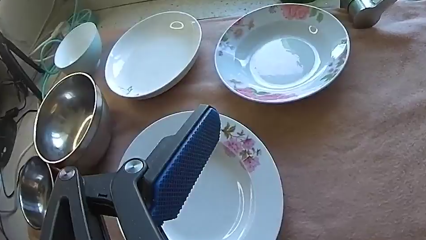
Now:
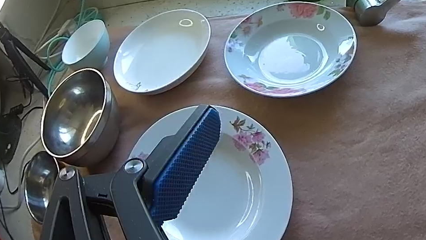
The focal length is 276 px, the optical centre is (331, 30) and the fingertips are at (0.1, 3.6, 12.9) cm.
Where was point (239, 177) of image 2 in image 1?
[230, 185]
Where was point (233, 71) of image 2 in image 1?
[223, 75]
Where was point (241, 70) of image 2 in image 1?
[231, 74]
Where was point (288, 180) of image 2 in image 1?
[278, 188]
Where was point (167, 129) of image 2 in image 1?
[163, 131]
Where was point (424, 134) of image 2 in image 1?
[420, 140]
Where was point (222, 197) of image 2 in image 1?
[213, 206]
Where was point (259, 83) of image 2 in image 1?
[249, 88]
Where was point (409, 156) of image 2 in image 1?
[404, 163]
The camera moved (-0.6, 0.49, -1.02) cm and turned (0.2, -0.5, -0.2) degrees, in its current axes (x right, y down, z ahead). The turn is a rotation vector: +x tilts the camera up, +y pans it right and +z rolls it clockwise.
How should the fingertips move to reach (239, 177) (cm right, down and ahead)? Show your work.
In image 1: (230, 185)
Lens distortion: too large to triangulate
Depth by eye ~ 25.2 cm
Right of the camera ~ -9.8 cm
Down from the camera ~ 15.6 cm
Offset = (right, down, depth) - fingertips = (-9.8, 15.6, 25.2) - (0.1, 3.6, 12.9) = (-9.9, 12.0, 12.3) cm
Would the fingertips close on that exact spot? no
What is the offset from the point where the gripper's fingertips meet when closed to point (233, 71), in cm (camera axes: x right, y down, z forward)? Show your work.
In image 1: (223, 75)
Lens distortion: small
With the camera's turn undone = (223, 75) rotated by (-0.2, 0.5, 0.2) degrees = (226, 75)
Shift in x = 226 - 233 = -7 px, too small to triangulate
Depth by eye ~ 33.0 cm
Right of the camera ~ -12.4 cm
Down from the camera ~ 5.1 cm
Offset = (right, down, depth) - fingertips = (-12.4, 5.1, 33.0) - (0.1, 3.6, 12.9) = (-12.5, 1.5, 20.1) cm
Would the fingertips close on that exact spot? no
